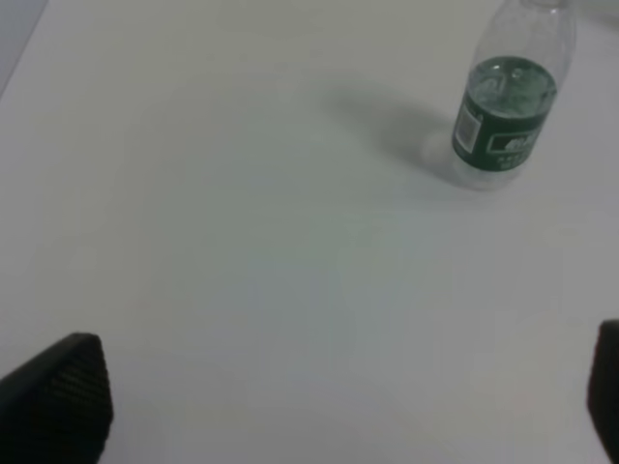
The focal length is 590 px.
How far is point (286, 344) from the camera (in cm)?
34.5
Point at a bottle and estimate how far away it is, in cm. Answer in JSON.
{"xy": [525, 48], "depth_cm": 33.1}
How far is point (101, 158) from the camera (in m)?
0.446
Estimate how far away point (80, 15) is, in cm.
56.5
